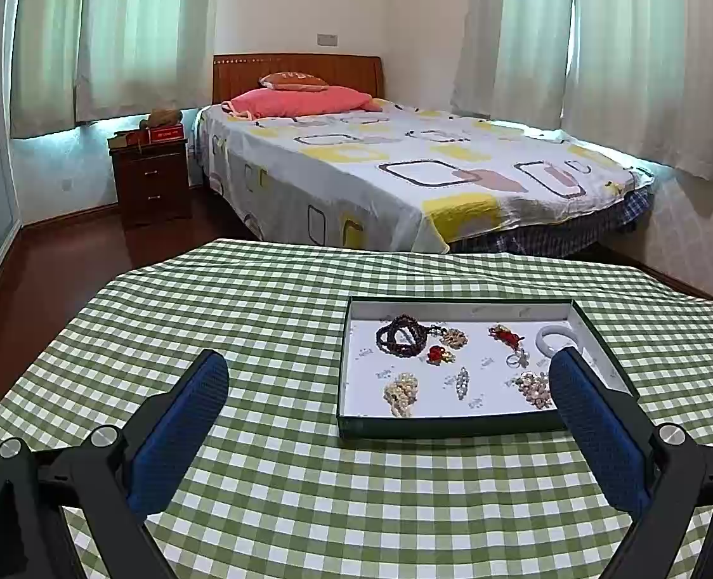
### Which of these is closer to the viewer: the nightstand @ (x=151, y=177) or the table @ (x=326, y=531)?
The table.

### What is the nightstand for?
It holds things within easy reach of someone in bed.

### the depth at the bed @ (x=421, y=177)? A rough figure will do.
Approximately 91 centimeters.

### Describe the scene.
A shallow box of jewelry sits on a green and white checked cloth, with two dark gripper fingers in front. Behind it is a bedroom with a patterned bed, a dark wooden nightstand and pale curtains.

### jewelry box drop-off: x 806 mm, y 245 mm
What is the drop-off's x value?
806 mm

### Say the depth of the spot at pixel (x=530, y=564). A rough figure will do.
Approximately 24 centimeters.

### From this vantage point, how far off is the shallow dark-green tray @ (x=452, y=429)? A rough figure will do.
Approximately 35 centimeters.

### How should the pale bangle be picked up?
Gently, by its rim, without squeezing hard.

